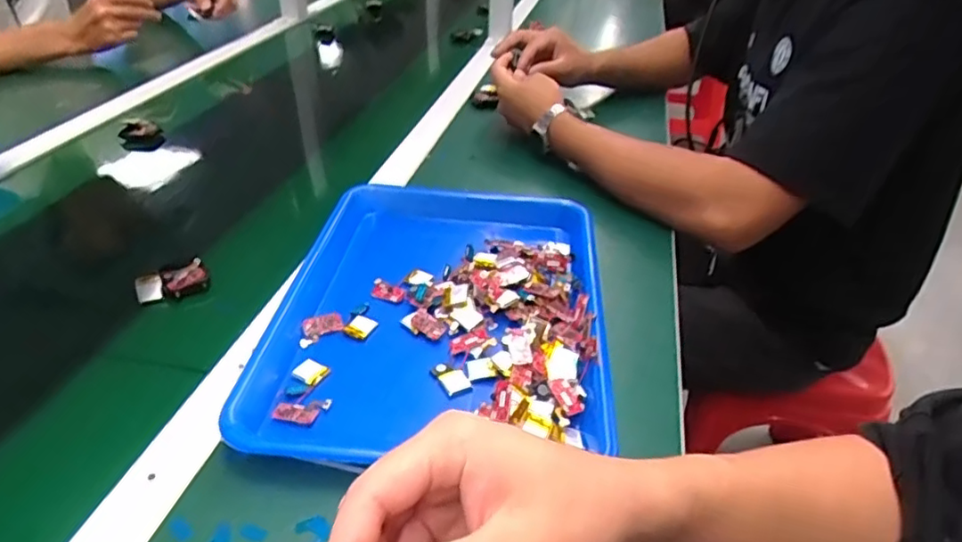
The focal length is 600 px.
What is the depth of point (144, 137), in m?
0.750
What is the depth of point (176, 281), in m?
0.514
